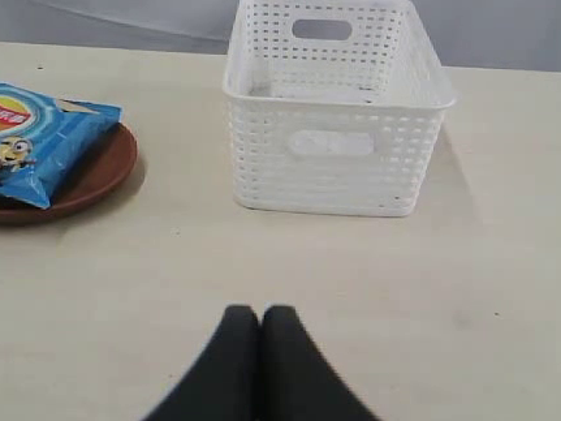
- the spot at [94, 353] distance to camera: 34 centimetres
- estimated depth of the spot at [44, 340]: 34 centimetres
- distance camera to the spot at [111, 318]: 36 centimetres
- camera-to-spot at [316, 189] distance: 44 centimetres
